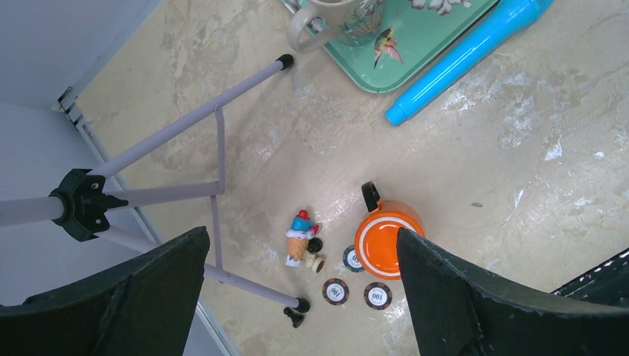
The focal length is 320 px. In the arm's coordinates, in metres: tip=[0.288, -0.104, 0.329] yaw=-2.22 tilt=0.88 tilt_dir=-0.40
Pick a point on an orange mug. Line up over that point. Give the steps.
Orange mug: at (392, 215)
Where the gripper would land: (368, 200)
Error right in the image ≈ 0.030 m
Error up in the image ≈ -0.015 m
Image right, in the arm's axes = (cos(yaw), sin(yaw)) = (cos(-2.22), sin(-2.22)) = (-0.605, -0.797)
Image up, in the arm's axes = (-sin(yaw), cos(yaw)) = (0.797, -0.605)
Move = error right × image right + error up × image up = 0.030 × (-0.605, -0.797) + (-0.015) × (0.797, -0.605) = (-0.030, -0.015) m
New position = tip + move = (0.288, -0.104) + (-0.030, -0.015) = (0.258, -0.119) m
Length of the move = √((-0.030)² + (-0.015)²) = 0.034 m
Lined up before moving (within 0.02 m)? 0.034 ≥ 0.02, so no
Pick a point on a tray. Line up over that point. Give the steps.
Tray: at (426, 31)
Where the gripper would land: (368, 200)
Error right in the image ≈ 0.069 m
Error up in the image ≈ 0.225 m
Image right, in the arm's axes = (cos(yaw), sin(yaw)) = (cos(-2.22), sin(-2.22)) = (-0.605, -0.797)
Image up, in the arm's axes = (-sin(yaw), cos(yaw)) = (0.797, -0.605)
Move = error right × image right + error up × image up = 0.069 × (-0.605, -0.797) + 0.225 × (0.797, -0.605) = (0.138, -0.191) m
New position = tip + move = (0.288, -0.104) + (0.138, -0.191) = (0.426, -0.295) m
Length of the move = √(0.138² + (-0.191)²) = 0.236 m
Lined up before moving (within 0.02 m)? 0.236 ≥ 0.02, so no
